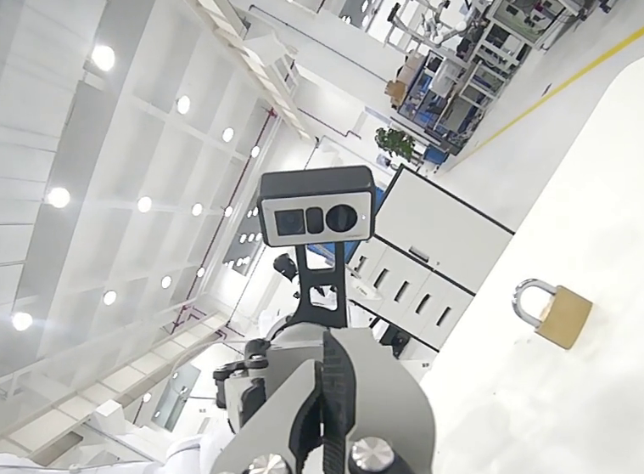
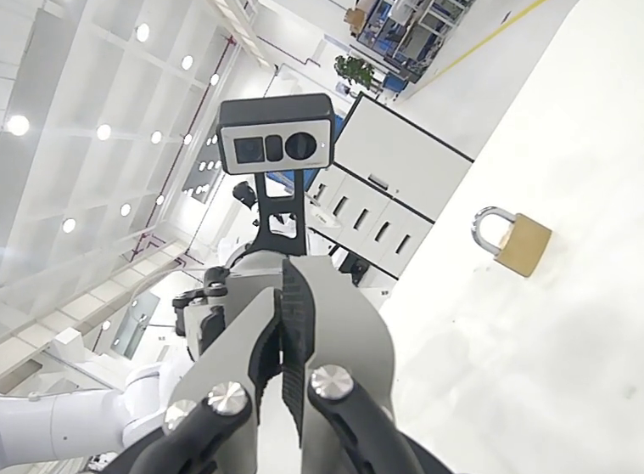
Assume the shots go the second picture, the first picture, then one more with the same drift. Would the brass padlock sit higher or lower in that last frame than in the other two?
Lower
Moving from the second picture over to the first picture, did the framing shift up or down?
Up
